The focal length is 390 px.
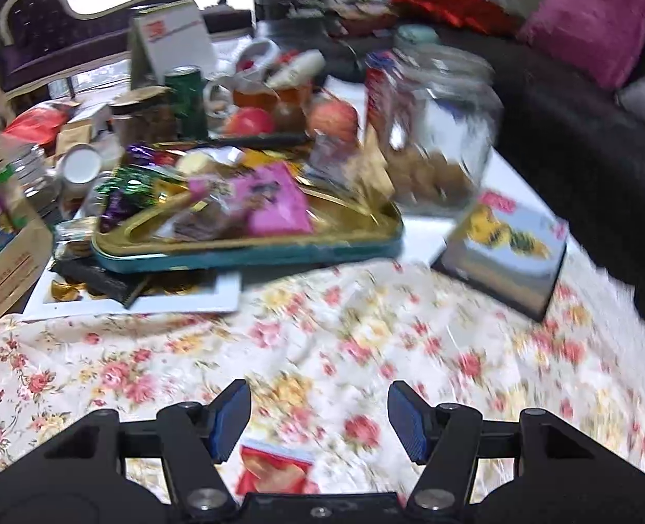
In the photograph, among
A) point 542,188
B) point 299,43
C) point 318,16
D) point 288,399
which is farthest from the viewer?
point 318,16

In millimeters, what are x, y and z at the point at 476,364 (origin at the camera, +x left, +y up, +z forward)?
(-123, -80, 285)

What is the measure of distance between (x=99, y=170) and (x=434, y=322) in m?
0.410

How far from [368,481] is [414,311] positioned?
148 millimetres

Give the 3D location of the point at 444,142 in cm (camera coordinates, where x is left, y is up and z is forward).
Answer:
(-12.9, 12.8, 38.7)

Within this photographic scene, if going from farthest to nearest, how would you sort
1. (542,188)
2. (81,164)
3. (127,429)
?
(542,188)
(81,164)
(127,429)

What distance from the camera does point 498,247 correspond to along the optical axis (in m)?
0.339

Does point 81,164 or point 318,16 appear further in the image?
point 318,16

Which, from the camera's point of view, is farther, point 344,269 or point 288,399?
point 344,269

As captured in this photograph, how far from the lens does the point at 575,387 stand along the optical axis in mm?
263

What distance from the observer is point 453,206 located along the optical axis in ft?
1.412

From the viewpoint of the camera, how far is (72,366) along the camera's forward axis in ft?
0.897

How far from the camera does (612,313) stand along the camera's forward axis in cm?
31.8

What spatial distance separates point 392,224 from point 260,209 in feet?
0.410

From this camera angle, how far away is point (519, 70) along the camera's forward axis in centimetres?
86.0

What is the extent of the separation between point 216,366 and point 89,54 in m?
2.138

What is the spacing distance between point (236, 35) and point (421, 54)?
6.095 feet

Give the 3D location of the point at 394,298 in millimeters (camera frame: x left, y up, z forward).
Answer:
(-62, -31, 328)

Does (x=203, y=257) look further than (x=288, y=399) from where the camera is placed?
Yes

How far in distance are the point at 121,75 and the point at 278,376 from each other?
2.801 meters

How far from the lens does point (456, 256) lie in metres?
0.354

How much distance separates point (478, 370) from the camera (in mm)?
281

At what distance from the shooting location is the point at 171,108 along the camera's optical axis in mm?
454
